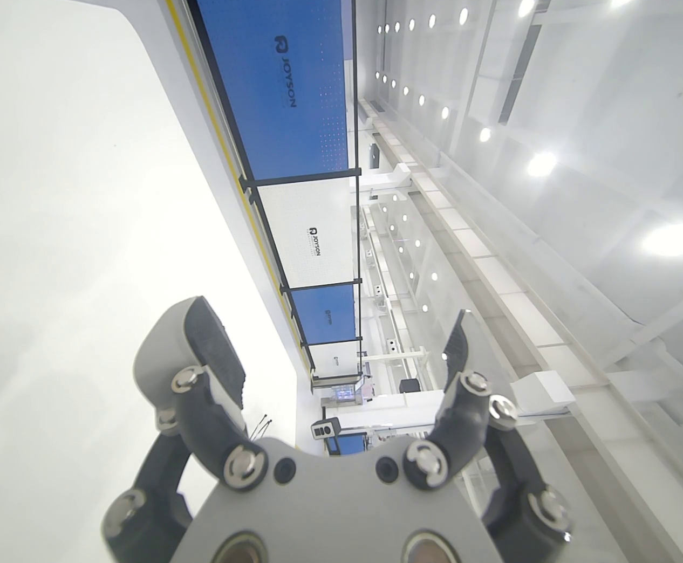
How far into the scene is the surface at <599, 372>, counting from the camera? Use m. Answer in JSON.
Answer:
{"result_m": 2.58}
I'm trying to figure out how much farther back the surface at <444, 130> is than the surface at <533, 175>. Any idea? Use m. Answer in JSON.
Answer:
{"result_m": 1.60}
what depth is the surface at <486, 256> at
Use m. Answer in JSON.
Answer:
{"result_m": 3.91}
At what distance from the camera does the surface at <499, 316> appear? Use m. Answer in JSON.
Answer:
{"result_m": 3.83}
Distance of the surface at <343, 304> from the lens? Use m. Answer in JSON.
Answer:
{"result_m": 2.96}
